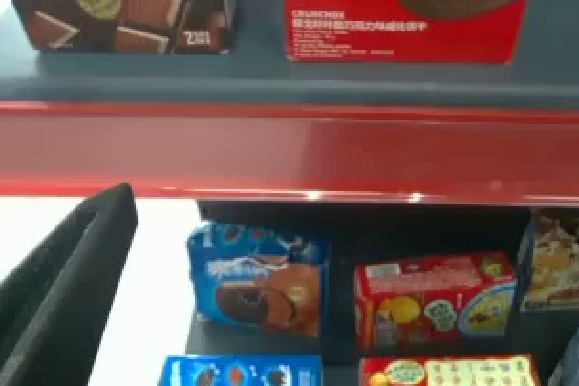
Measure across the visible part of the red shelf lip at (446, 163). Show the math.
Physical size ~ 4.1 cm
Opposite edges: (446, 202), (448, 110)
Size in the image = sqrt((448 - 446)**2 + (202 - 110)**2) = 92 px
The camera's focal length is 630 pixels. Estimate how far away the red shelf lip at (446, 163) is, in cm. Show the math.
Depth = focal length * physical size / size in the image = 630 * 4.1 / 92 = 28.1 cm
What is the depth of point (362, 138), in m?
0.26
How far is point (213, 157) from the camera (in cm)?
27.0
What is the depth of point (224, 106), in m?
0.26
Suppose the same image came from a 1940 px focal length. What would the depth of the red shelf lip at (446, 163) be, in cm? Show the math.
Depth = focal length * physical size / size in the image = 1940 * 4.1 / 92 = 86.5 cm
